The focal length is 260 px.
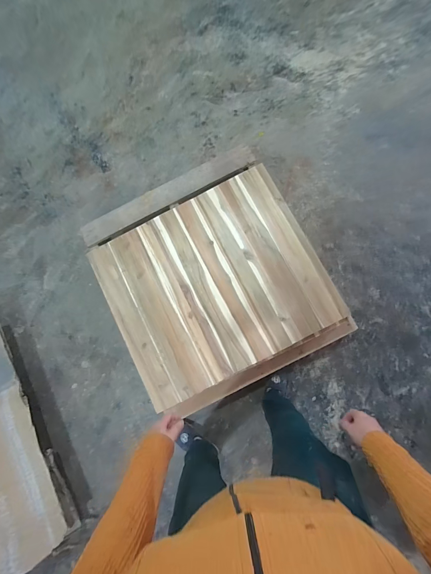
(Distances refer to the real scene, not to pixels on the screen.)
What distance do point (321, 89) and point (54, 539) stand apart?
2.354m

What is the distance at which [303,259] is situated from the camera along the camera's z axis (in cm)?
101.7

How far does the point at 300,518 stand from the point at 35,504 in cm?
132.6

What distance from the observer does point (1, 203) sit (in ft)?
4.947

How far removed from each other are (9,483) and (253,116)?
206.5 cm

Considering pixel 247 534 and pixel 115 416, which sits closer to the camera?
pixel 247 534

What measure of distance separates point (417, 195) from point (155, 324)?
4.377 ft

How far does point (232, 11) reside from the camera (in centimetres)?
150.9

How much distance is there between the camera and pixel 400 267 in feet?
4.060

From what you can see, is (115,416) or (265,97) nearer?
(115,416)

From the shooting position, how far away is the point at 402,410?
3.760 feet

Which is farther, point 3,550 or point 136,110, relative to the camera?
point 136,110

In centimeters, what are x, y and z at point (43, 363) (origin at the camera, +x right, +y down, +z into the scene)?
(-86.3, 38.4, 132.7)

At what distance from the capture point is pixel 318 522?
0.237 meters

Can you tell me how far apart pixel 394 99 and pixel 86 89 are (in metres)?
1.696

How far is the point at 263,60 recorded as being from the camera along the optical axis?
57.16 inches

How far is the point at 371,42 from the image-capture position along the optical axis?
140.2 centimetres

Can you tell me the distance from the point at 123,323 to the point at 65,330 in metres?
0.488

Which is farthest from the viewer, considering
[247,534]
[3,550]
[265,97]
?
[265,97]

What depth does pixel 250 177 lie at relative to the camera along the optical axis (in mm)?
1084

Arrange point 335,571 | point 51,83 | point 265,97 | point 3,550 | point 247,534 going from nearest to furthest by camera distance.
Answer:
point 335,571
point 247,534
point 3,550
point 265,97
point 51,83

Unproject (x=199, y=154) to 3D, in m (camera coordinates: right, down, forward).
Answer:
(-0.085, -0.715, 1.421)

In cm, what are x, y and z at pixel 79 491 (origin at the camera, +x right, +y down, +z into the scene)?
(-60.0, 90.0, 116.2)
